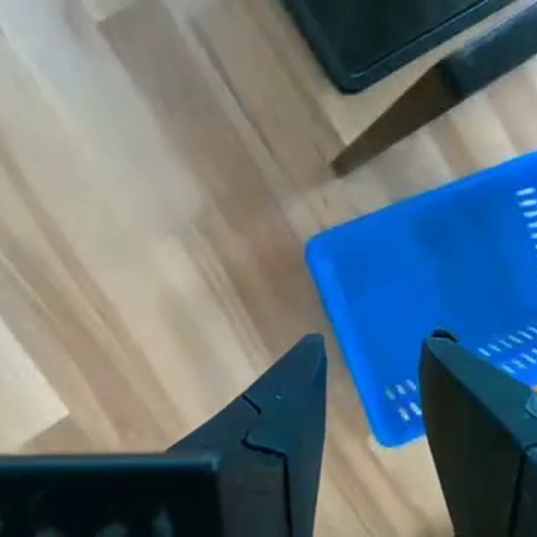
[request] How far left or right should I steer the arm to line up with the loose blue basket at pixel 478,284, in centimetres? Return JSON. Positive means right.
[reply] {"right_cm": 8.5}
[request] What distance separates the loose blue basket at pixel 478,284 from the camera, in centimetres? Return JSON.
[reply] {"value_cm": 31.4}
